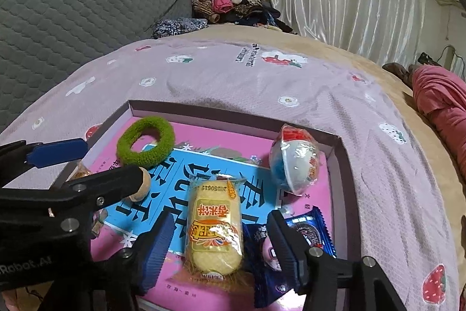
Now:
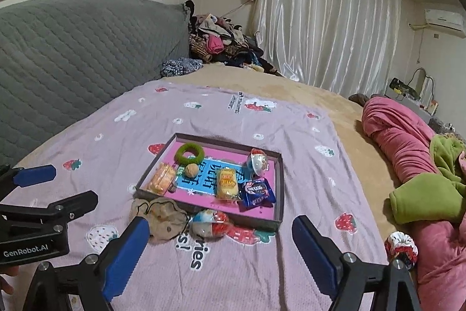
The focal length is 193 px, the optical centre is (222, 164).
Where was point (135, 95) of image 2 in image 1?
[106, 58]
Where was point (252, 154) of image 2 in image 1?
[283, 140]
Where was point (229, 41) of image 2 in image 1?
[239, 0]
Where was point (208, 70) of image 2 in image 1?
[214, 28]
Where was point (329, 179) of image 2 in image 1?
[413, 191]
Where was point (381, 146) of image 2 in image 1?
[442, 131]
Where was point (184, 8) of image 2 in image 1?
out of view
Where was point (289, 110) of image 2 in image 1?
[327, 68]
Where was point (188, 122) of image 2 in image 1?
[163, 81]
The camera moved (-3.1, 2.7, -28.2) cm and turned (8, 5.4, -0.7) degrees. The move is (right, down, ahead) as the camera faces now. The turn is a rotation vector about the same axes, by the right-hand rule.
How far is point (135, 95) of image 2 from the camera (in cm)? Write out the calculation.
Same point in image 1: (106, 58)
Lens distortion: too large to triangulate
Depth ≈ 76.7 cm
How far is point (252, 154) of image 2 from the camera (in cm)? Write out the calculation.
Same point in image 1: (283, 140)
Lens distortion: small
Without the rotation = (283, 140) rotated by (-8, -5.4, 0.7) degrees = (263, 168)
Shift in y = 168 - 154 = 14 px
Pixels from centre = 168 - 164 = 4 px
Depth = (focal length * move down - pixels from centre * move ahead) / shift = (193 * 2.7 - 4 * (-28.2)) / 14 = (521.1 - (-112.8)) / 14 = 633.9 / 14 = 45.3 cm
